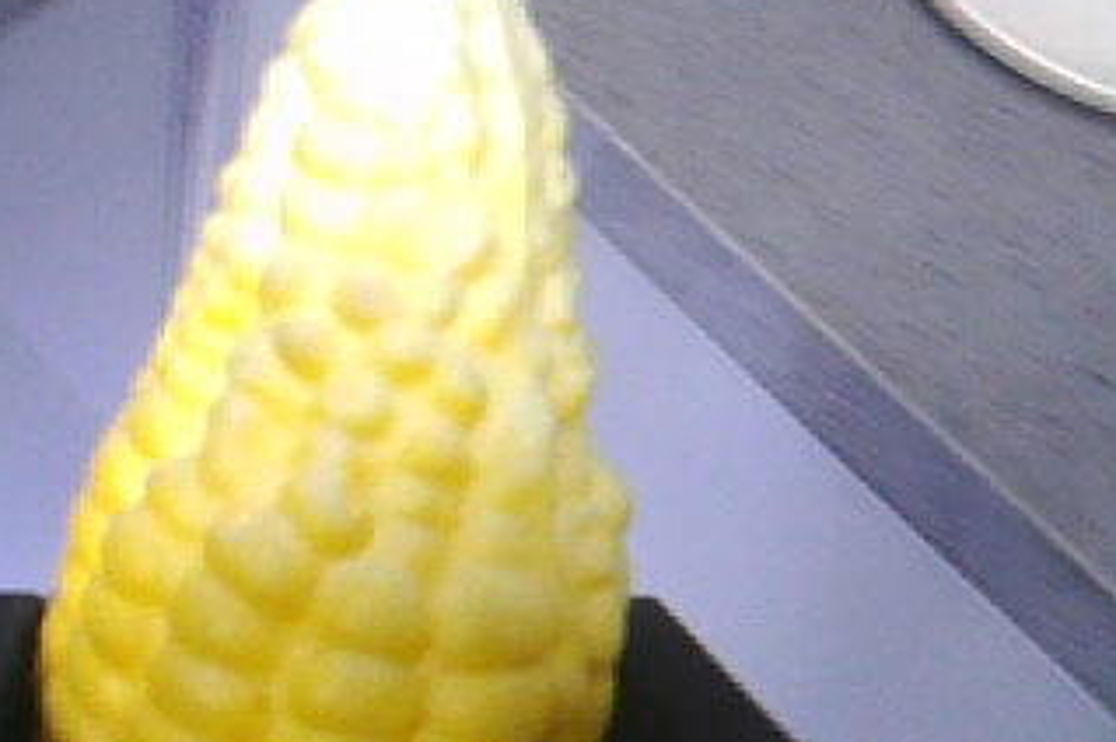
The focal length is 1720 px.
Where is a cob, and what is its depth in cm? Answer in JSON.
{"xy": [330, 645], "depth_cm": 9.7}
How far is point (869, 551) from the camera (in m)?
0.548
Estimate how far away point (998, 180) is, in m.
0.547
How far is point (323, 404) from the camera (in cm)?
9.9
